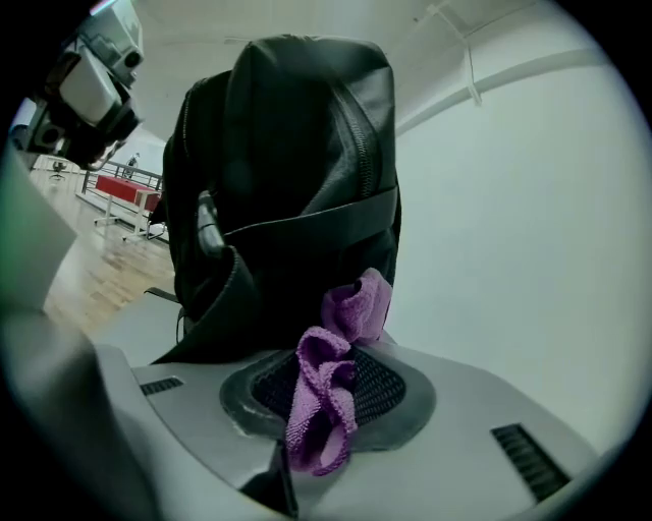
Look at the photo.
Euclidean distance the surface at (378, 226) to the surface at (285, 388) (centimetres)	11.7
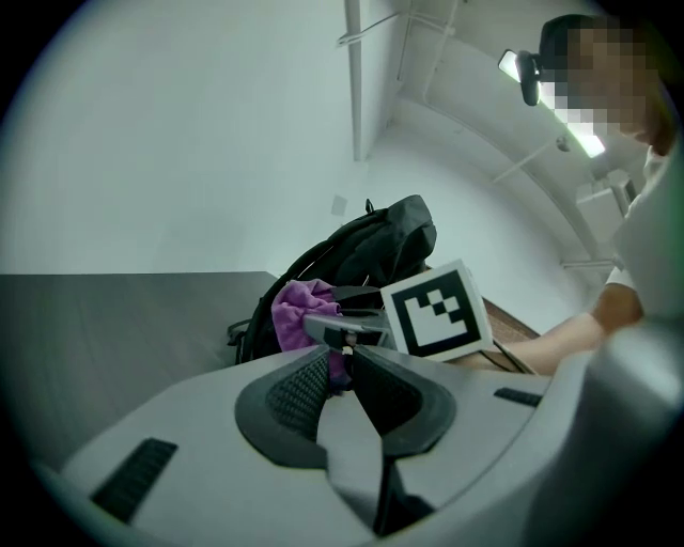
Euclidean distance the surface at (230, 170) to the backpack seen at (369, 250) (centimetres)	56.1
